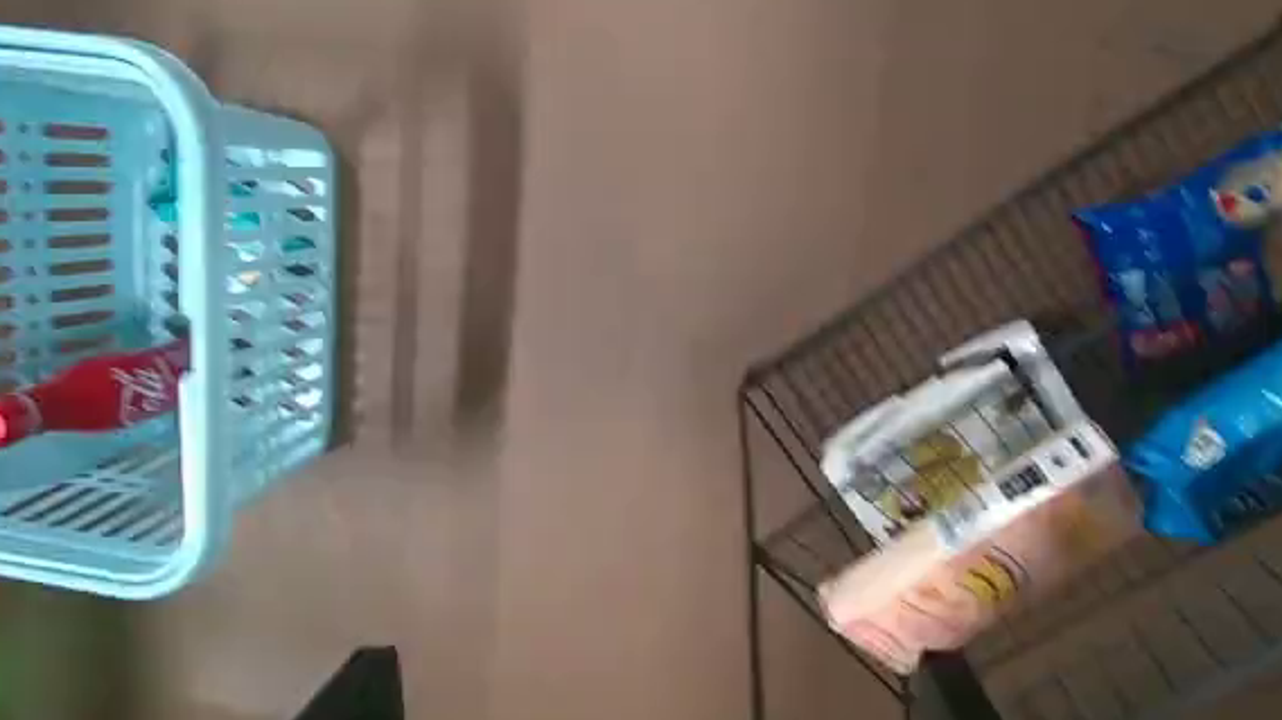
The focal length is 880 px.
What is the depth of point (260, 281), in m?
0.56
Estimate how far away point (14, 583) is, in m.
0.76
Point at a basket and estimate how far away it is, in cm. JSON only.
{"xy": [102, 127], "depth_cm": 62.5}
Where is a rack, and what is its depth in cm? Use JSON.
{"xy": [1084, 669], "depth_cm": 61.4}
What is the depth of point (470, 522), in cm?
67.4
